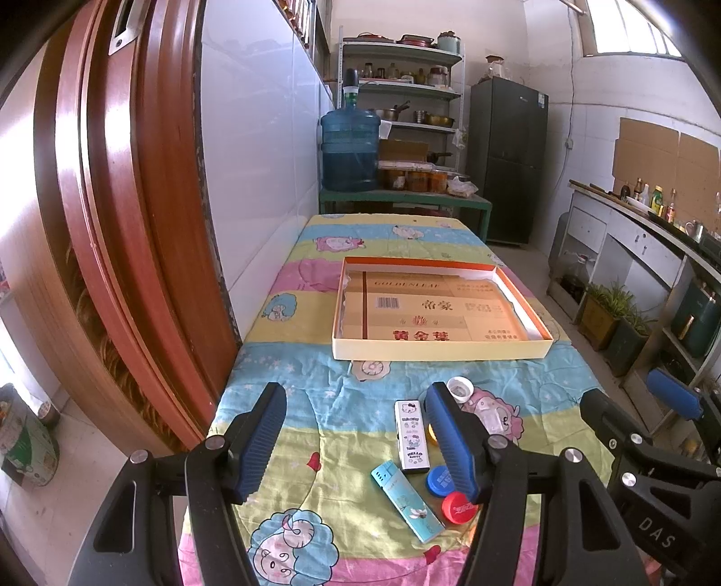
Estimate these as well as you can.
Depth to the spot at column 215, row 440, please. Use m.
0.072 m
Need depth of the spot at column 266, row 165 from the camera. Use m.
0.409 m
The spot at column 305, row 281 or the spot at column 296, row 471: which one is nearer the camera?
the spot at column 296, row 471
depth of the spot at column 197, row 224
Use m.
0.232 m
What depth does the camera see the spot at column 498, row 404 at? Use m.
0.270 m
How far is the spot at column 331, row 228 from me, looking through this camera? Use m.
0.734 m
